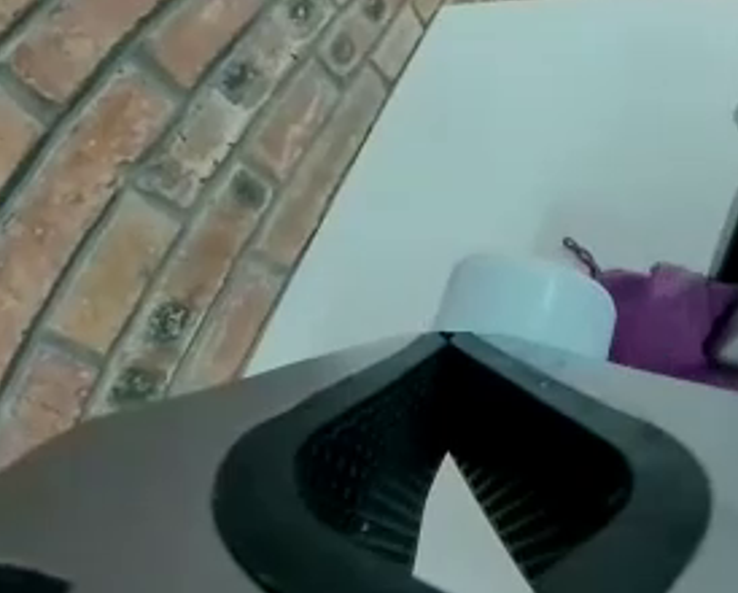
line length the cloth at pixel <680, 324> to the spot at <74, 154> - 36.7 cm
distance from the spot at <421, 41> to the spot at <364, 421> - 51.2 cm
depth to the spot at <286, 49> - 31.7 cm
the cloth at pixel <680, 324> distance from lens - 18.3 cm
